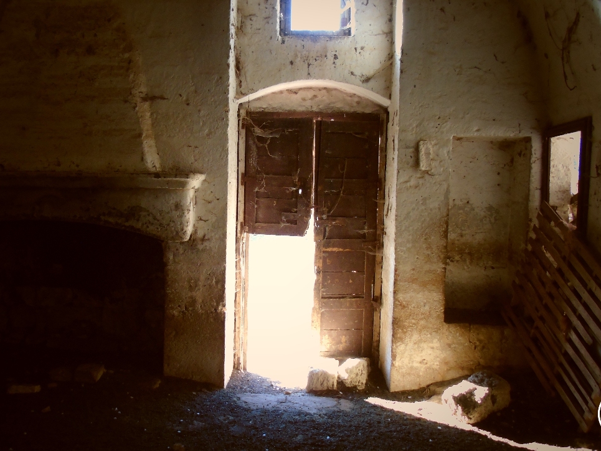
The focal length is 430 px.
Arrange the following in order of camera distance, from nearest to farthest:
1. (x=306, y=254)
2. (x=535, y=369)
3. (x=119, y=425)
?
(x=119, y=425)
(x=535, y=369)
(x=306, y=254)

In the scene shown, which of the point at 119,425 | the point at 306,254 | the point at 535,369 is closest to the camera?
the point at 119,425

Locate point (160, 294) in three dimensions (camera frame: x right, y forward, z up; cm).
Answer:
(-143, 427, -71)

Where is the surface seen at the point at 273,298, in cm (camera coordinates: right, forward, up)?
(-46, 691, -118)

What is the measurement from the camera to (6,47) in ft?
11.7

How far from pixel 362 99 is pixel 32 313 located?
162 inches

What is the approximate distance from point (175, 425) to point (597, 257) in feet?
11.3

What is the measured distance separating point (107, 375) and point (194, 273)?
1.31 meters

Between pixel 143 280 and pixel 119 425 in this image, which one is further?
pixel 143 280

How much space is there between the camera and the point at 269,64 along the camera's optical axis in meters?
3.97

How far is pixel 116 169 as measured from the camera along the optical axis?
362cm

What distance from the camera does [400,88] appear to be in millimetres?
3902

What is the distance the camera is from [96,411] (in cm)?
334

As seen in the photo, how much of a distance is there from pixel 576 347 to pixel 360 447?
6.37 ft

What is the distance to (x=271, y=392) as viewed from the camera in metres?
4.16

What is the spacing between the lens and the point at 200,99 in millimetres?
3696

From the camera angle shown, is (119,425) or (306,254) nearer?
(119,425)

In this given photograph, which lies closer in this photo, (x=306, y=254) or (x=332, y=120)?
(x=332, y=120)

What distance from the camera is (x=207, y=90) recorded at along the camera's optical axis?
3692 millimetres

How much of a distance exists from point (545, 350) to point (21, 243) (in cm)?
508

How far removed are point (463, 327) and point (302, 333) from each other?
7.72 feet

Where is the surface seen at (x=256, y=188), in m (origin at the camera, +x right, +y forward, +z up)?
(-0.47, 4.43, 0.39)

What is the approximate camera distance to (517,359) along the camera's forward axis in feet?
13.9
